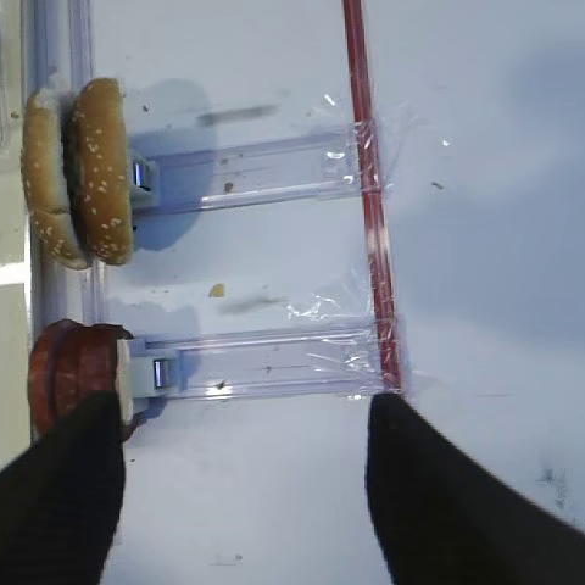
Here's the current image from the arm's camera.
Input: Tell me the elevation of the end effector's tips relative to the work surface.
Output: 8.0 inches
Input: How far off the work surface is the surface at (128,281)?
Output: 0.0 inches
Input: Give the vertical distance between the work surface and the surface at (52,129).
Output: 3.6 inches
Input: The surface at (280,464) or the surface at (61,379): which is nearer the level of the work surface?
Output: the surface at (280,464)
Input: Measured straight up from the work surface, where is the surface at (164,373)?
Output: 1.0 inches
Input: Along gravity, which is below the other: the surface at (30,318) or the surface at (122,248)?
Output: the surface at (30,318)
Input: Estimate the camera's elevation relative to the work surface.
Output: 12.8 inches
